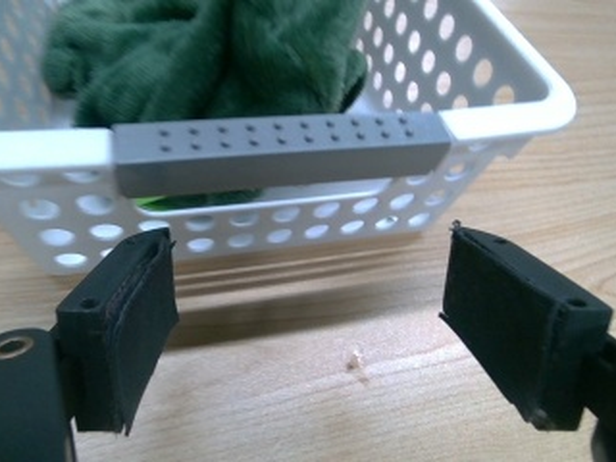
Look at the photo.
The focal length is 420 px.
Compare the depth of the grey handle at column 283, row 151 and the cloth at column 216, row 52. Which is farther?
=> My answer is the cloth.
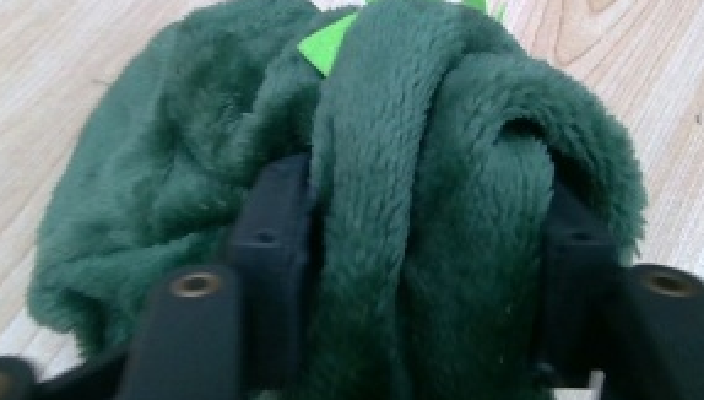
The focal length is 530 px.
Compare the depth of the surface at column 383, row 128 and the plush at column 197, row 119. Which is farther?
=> My answer is the plush at column 197, row 119.
